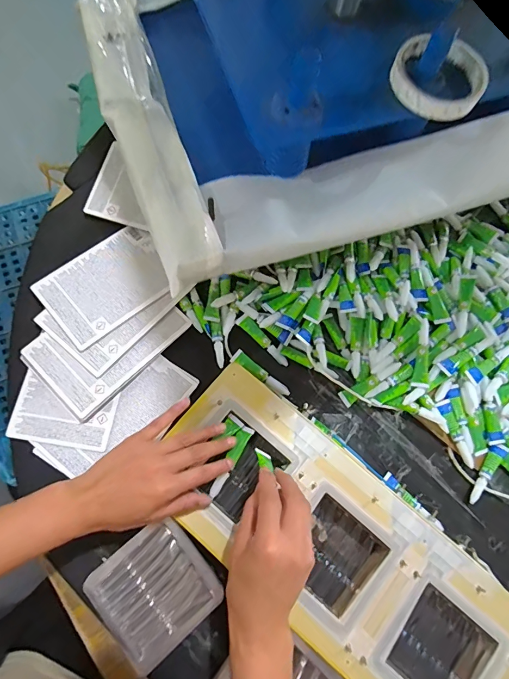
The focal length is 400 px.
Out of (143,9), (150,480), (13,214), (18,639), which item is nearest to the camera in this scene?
(150,480)

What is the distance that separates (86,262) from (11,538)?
0.323 meters

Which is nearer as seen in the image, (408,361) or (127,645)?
(127,645)

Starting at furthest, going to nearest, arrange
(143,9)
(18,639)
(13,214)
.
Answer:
(13,214) > (143,9) > (18,639)

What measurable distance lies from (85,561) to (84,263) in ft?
1.142

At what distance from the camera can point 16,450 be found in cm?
46.5

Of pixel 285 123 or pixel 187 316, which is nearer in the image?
pixel 285 123

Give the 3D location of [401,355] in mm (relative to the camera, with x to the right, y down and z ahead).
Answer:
(178, 19, 491)

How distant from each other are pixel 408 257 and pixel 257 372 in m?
0.253

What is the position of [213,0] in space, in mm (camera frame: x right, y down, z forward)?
(-43, -359, 430)

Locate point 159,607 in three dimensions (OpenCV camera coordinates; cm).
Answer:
(-9.5, 26.9, 40.5)

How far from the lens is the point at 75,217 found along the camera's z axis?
1.776 ft

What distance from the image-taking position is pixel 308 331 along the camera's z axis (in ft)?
1.638

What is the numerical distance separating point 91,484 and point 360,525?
0.281 metres

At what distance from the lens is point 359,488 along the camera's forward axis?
44.0 centimetres

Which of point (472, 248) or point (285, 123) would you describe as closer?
point (285, 123)

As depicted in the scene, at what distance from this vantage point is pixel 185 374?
0.496 meters

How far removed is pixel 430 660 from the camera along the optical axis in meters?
0.407

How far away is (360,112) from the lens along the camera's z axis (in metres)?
0.393

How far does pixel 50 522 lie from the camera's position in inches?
13.91

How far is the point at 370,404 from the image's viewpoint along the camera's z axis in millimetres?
493

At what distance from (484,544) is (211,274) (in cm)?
43.8

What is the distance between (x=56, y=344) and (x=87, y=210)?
0.614ft
